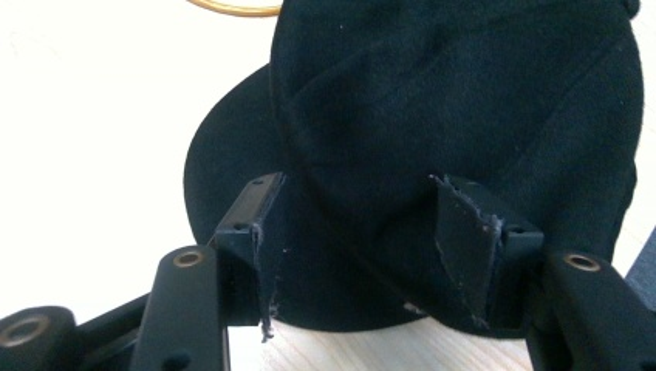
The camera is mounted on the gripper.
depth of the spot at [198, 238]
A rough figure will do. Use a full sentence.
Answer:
From the lens, the spot at [198, 238] is about 179 mm away.
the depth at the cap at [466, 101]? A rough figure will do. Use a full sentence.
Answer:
The distance from the camera to the cap at [466, 101] is 144 mm.
